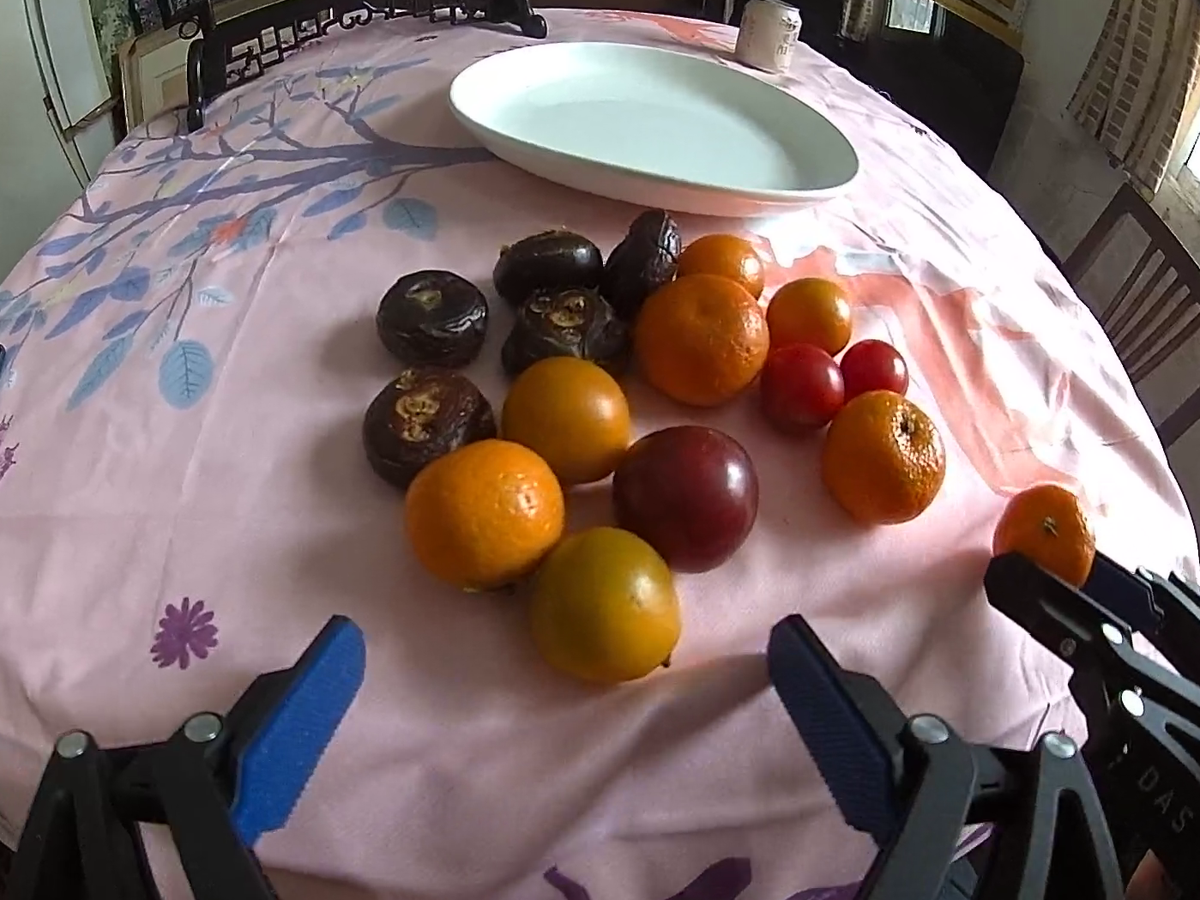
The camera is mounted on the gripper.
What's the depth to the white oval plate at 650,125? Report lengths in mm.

289mm

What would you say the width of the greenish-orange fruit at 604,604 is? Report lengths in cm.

3cm

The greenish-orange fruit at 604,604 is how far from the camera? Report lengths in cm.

11cm

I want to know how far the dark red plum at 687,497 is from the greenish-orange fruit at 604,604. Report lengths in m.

0.04m

